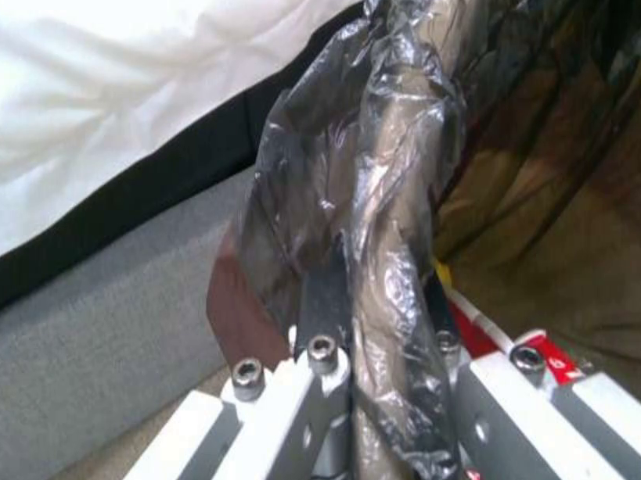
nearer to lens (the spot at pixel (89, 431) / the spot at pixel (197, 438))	the spot at pixel (197, 438)
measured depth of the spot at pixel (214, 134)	33.0 cm
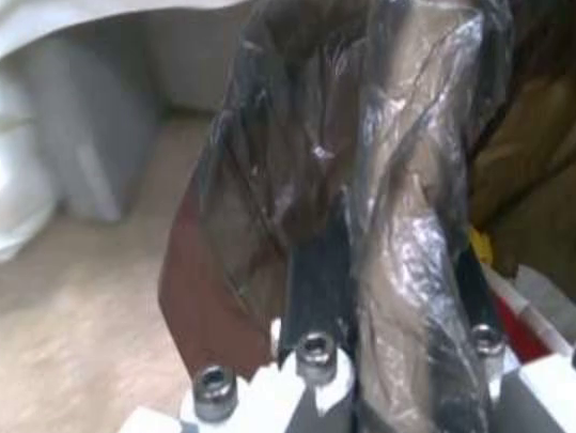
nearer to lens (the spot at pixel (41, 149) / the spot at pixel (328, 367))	the spot at pixel (328, 367)
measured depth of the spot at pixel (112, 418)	50.0 cm
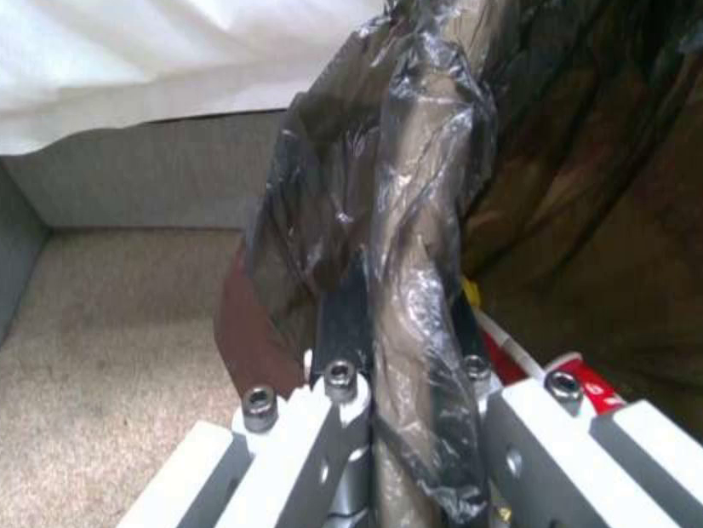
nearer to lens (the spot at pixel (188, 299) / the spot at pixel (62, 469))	the spot at pixel (62, 469)
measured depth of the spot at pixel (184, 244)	56.8 cm
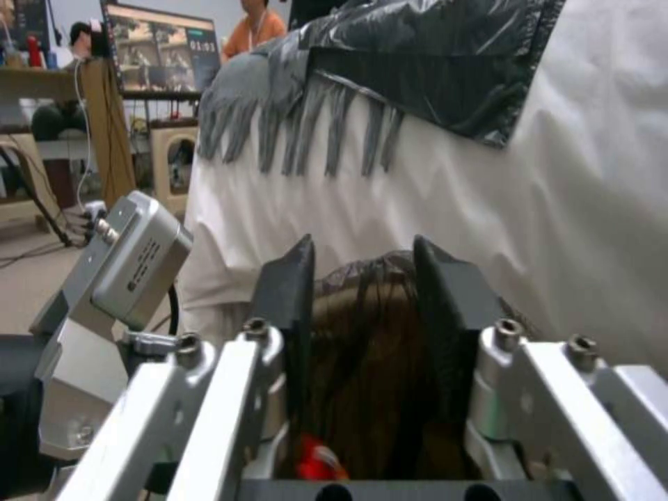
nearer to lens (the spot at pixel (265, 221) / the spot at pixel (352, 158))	the spot at pixel (352, 158)
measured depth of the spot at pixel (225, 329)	73.3 cm
